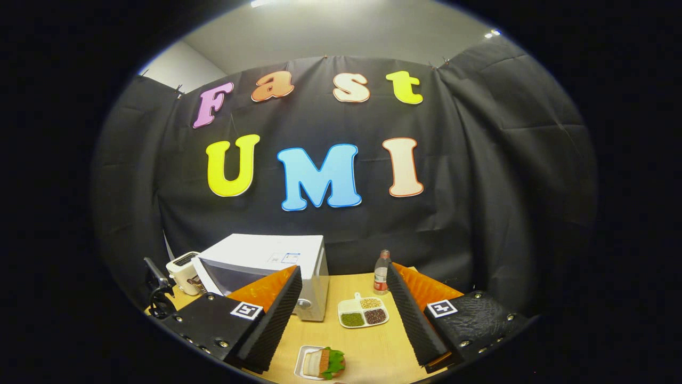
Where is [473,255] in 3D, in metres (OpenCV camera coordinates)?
(0.673, 0.345, 0.618)

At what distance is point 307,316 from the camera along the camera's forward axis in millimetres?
377

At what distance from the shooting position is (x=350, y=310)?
0.439 m

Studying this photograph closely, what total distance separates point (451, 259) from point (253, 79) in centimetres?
147.5

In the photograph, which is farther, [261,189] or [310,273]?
[261,189]

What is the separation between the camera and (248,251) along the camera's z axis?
1.526 ft

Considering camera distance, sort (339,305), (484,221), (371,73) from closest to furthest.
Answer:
1. (339,305)
2. (484,221)
3. (371,73)

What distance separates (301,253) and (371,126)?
2.104ft

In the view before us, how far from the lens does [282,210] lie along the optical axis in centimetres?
69.8

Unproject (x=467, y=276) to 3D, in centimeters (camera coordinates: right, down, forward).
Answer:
(66.9, 49.2, 62.0)

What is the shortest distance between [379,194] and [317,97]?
0.582m

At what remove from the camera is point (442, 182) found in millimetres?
716

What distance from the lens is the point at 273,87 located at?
62.0 cm

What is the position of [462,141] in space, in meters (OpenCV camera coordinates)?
(0.617, -0.314, 0.670)

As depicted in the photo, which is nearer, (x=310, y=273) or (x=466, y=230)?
(x=310, y=273)

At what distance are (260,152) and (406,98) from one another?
76.7 centimetres

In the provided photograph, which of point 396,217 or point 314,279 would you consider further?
point 396,217

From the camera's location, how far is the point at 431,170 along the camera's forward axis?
0.723 meters

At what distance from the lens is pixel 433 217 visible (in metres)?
0.722

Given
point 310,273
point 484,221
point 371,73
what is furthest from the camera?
point 371,73

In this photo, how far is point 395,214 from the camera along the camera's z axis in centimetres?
72.9

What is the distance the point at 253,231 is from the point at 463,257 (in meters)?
1.041

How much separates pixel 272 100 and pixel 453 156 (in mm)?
927
